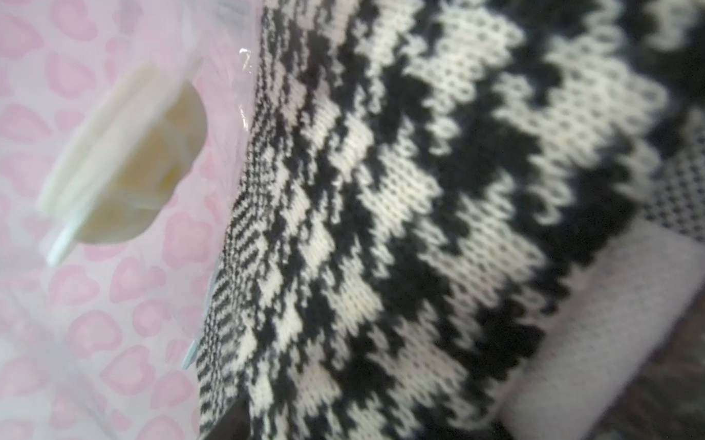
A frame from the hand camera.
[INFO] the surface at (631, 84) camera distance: 4.7 cm
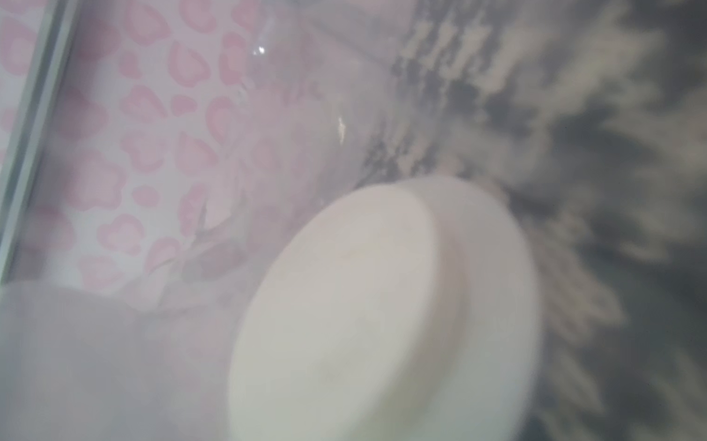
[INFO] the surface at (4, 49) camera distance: 44.3 cm
